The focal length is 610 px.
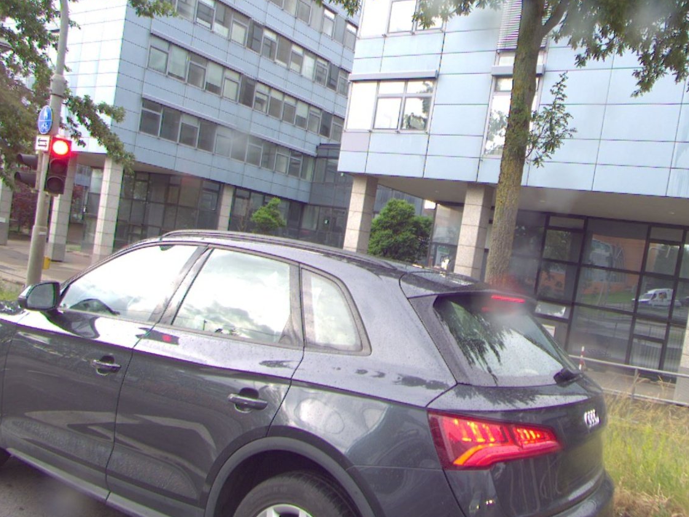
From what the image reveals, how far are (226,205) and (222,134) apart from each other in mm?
4254

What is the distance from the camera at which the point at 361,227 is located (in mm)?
23128

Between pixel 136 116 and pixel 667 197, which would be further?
pixel 136 116

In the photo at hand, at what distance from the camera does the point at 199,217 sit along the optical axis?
39.1 meters

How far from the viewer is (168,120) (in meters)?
40.8

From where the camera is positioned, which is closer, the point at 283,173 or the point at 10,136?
the point at 10,136

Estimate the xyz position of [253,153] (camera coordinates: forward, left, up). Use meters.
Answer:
(45.76, 6.52, 7.29)

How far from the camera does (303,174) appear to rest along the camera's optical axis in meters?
50.3

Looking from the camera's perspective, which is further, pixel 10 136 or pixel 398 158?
pixel 398 158

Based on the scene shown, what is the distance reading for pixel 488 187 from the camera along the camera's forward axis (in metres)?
20.0

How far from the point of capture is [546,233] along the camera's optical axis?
24.3 meters

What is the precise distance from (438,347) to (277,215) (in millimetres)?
36254

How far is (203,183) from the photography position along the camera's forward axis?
39.0 metres

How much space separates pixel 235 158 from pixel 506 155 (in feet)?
116

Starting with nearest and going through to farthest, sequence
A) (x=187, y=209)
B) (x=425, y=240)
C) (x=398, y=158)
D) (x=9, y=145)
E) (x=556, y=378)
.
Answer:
1. (x=556, y=378)
2. (x=9, y=145)
3. (x=398, y=158)
4. (x=425, y=240)
5. (x=187, y=209)

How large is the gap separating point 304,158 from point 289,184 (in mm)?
2367

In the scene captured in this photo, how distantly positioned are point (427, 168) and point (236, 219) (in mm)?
22669

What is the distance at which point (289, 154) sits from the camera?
43.4 metres

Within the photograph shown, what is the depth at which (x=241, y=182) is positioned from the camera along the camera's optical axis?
40484mm

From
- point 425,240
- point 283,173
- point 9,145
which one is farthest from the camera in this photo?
point 283,173

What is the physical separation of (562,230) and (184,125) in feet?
75.8

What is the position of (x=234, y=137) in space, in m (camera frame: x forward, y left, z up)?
(39.61, 6.78, 7.27)

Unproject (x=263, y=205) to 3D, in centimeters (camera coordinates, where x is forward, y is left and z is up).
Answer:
(4288, 549, 344)
